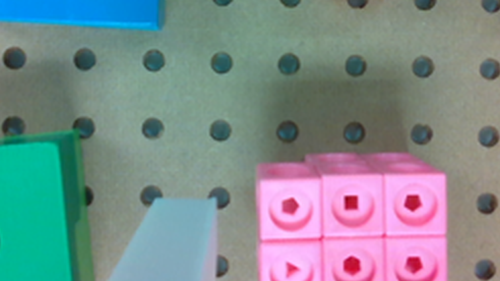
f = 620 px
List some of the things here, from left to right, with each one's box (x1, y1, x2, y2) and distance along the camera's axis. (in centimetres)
1. pink cube block: [256, 163, 321, 240], 19.5 cm
2. pink cube block: [305, 153, 364, 165], 22.6 cm
3. pink cube block: [315, 161, 384, 238], 19.7 cm
4. pink cube block: [366, 155, 447, 236], 19.7 cm

